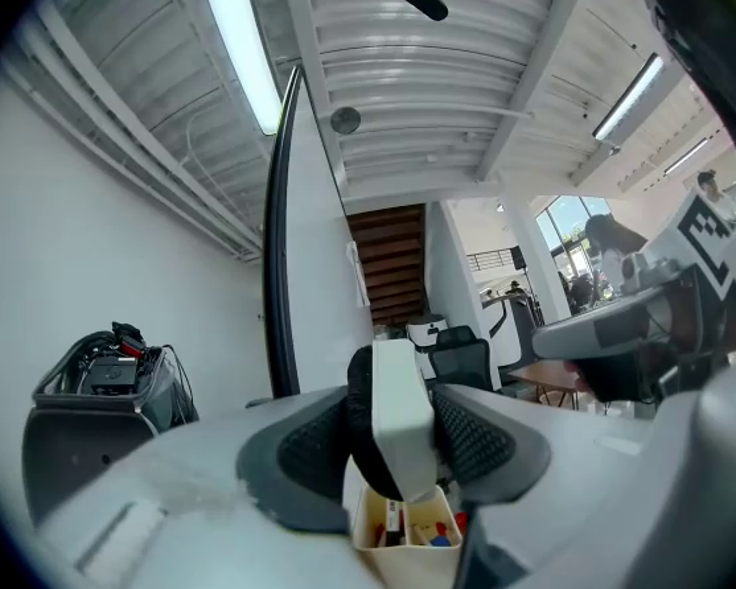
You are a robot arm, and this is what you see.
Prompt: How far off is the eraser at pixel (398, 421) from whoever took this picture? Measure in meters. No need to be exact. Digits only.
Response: 0.07

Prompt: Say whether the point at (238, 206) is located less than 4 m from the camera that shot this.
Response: yes

